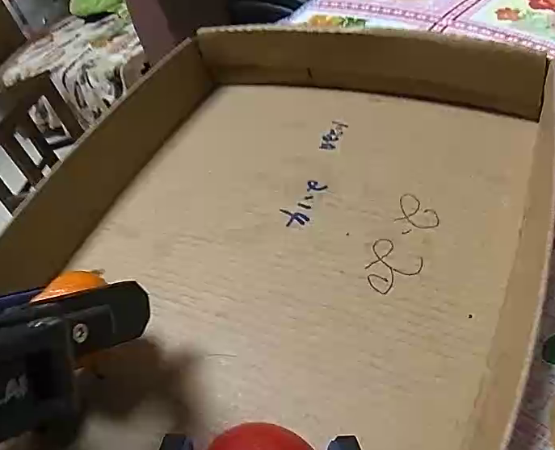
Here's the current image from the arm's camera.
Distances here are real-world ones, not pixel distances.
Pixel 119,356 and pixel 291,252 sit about 7.8cm from each other.
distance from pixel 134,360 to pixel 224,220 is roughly 7.3cm
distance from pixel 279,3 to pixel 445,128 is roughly 109.8cm
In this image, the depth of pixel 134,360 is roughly 17.7cm.
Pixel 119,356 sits 18.1cm from the camera.
